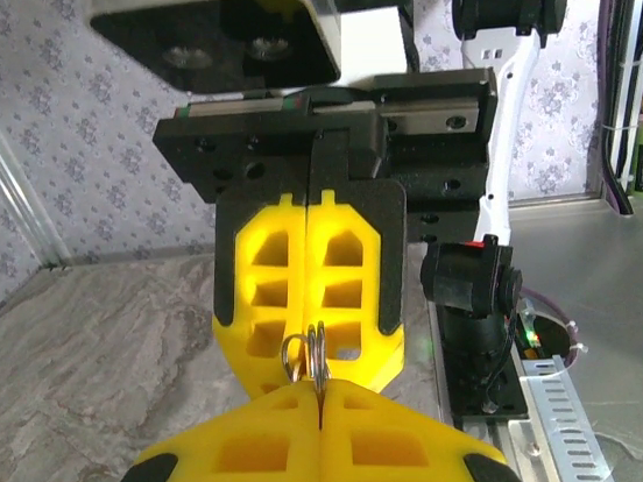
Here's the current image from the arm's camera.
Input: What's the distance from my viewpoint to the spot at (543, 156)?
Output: About 71.1 cm from the camera.
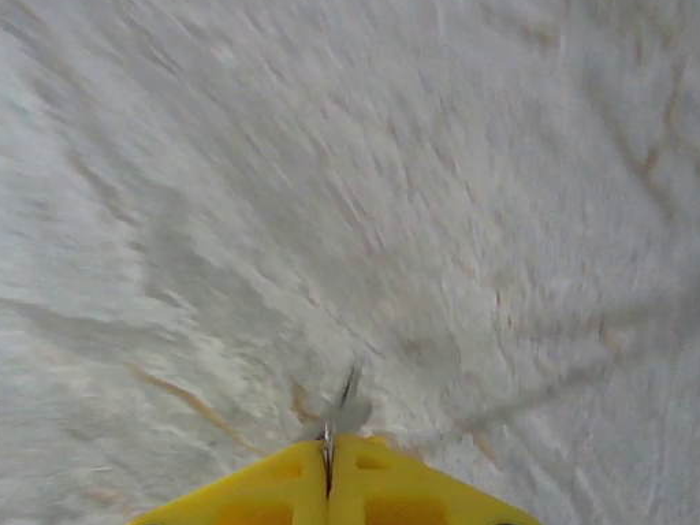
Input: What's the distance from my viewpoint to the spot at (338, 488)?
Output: About 7.3 cm from the camera.
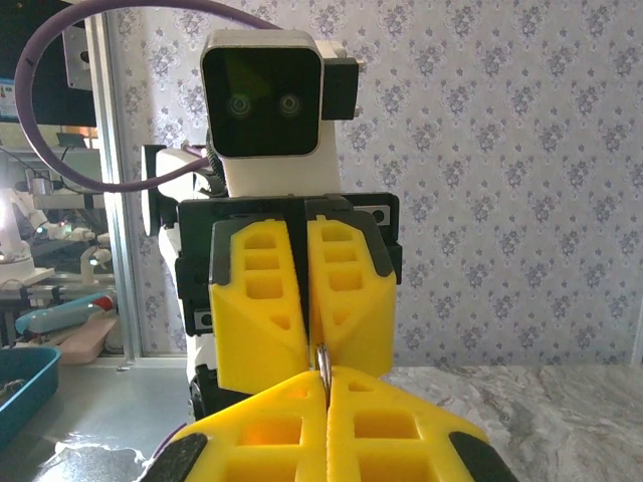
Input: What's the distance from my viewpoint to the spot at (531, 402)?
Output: About 62.1 cm from the camera.
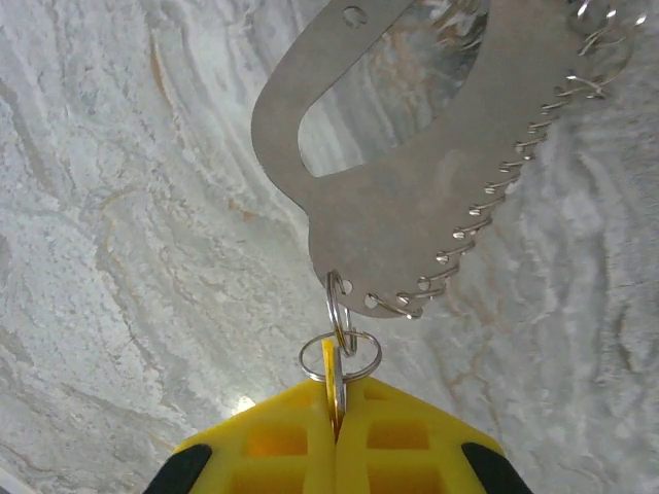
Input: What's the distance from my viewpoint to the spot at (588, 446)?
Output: About 21.4 cm from the camera.
